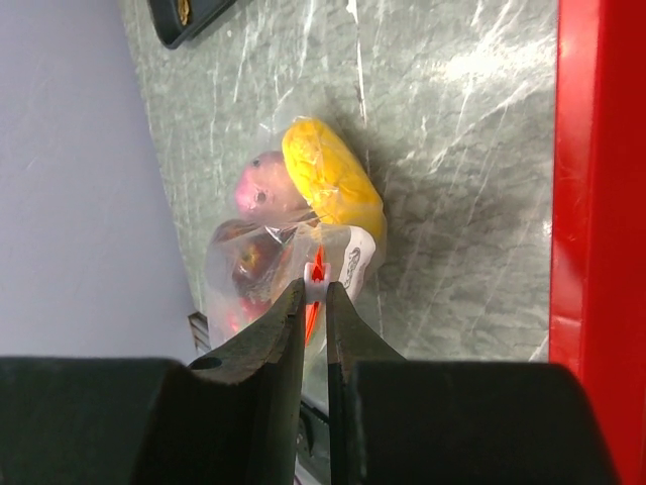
Q: Check if pixel (405, 76) is closer to camera than pixel (142, 171). (Y/N)
A: Y
Q: Which has the lower depth value, pixel (462, 316) or pixel (448, 54)?
A: Pixel (448, 54)
Q: Answer this for the image: pixel (147, 277) closer to the camera than pixel (470, 289)? (Y/N)
A: N
